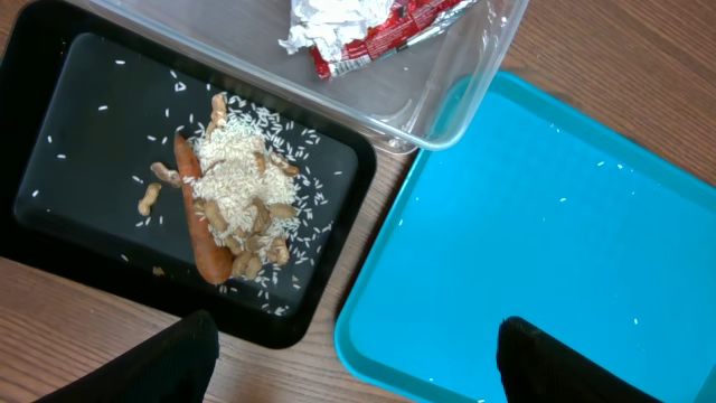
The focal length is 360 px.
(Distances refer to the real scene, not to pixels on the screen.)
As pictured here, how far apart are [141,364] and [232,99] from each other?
27.1 cm

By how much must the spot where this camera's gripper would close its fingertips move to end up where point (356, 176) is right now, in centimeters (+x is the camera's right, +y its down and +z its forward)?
(-0.1, -5.7, 22.4)

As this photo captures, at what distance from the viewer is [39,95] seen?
0.929 feet

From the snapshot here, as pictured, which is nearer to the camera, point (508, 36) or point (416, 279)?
point (508, 36)

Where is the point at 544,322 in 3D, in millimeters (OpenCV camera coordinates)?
(184, 120, 359)

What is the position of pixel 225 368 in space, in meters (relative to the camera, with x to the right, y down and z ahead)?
(-0.123, 0.153, 0.333)

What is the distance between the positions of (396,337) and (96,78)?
1.116 feet

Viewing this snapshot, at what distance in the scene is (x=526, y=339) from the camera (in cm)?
8.1

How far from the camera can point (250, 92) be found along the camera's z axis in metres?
0.30

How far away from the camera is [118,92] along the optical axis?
11.51 inches

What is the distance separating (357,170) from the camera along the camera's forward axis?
1.048 ft

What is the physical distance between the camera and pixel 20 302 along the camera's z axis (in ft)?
1.00

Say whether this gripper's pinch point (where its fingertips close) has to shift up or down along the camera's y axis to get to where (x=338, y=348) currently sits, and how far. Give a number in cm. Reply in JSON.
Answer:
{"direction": "down", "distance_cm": 9.7}

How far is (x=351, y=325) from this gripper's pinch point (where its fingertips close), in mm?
255

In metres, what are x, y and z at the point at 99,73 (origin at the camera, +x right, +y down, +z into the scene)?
(-0.209, -0.104, 0.289)

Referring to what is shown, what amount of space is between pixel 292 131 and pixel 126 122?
0.13 metres

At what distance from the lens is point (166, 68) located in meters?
0.29

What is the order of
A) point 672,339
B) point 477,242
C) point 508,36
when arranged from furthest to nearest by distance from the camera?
point 672,339, point 477,242, point 508,36

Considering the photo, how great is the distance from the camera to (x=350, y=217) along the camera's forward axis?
1.013 ft

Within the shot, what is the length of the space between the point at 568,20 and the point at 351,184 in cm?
24.8

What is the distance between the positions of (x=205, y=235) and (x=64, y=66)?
0.17m

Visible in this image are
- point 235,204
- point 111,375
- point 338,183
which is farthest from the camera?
point 338,183

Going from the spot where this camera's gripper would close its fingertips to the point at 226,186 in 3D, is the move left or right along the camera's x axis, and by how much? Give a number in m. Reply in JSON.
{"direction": "left", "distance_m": 0.103}

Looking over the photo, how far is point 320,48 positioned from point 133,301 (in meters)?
0.24

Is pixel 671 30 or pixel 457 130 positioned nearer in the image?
pixel 457 130

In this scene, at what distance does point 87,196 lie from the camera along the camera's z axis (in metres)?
0.30
